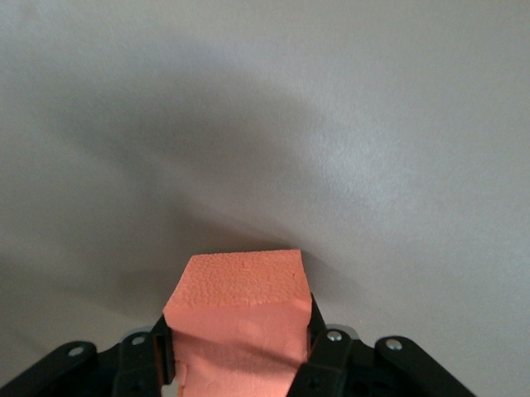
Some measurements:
Q: Distance, please: fingertips to the orange block at pixel <238, 302>. (Unit: inches) Answer in JSON.
A: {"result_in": 1.6}
